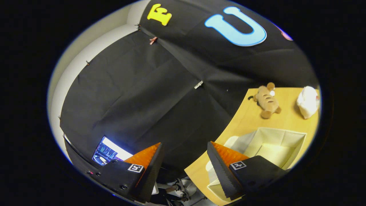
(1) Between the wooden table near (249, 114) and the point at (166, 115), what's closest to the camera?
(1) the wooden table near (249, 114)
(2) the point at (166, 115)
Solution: 1
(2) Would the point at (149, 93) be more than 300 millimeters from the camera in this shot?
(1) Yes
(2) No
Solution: 1
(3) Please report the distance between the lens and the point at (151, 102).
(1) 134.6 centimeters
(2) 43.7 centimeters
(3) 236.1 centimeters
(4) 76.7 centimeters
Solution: 4
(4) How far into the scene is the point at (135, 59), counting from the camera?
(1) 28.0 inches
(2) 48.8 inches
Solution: 1
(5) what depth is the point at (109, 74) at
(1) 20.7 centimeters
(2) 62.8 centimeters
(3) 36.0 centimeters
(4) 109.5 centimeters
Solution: 2
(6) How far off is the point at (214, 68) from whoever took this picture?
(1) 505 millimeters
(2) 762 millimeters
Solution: 2
